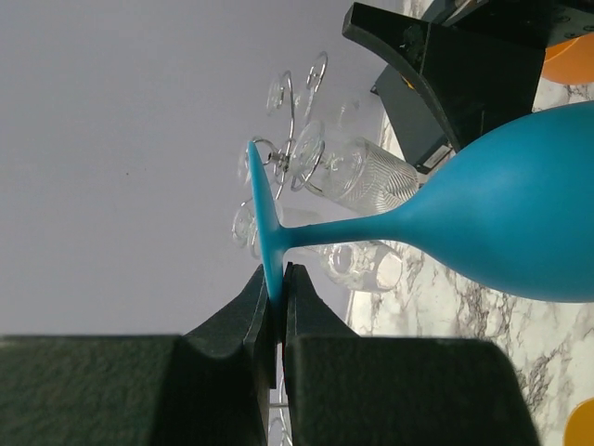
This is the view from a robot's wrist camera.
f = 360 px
The depth of pixel 87,242 is six hundred three millimetres.
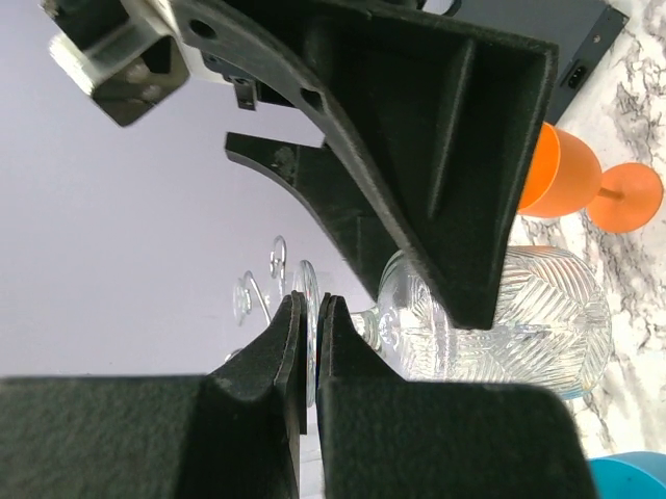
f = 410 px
The depth of pixel 126,158 is six hundred seventy-nine millimetres.
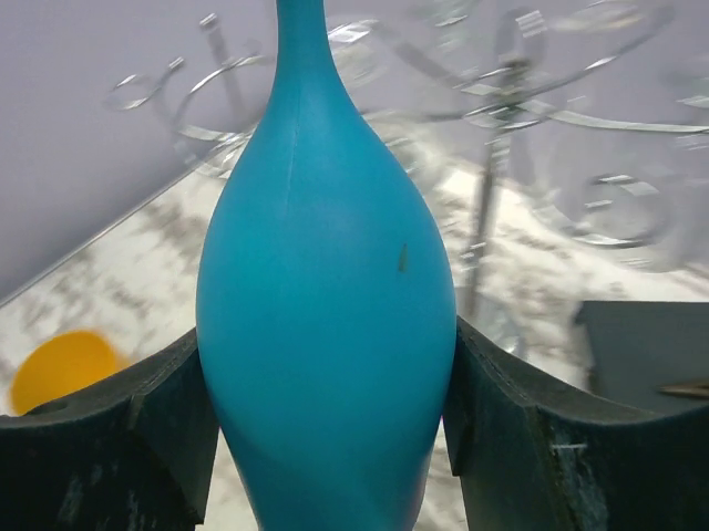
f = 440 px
The depth of pixel 489,329 is five hundred nineteen millimetres.
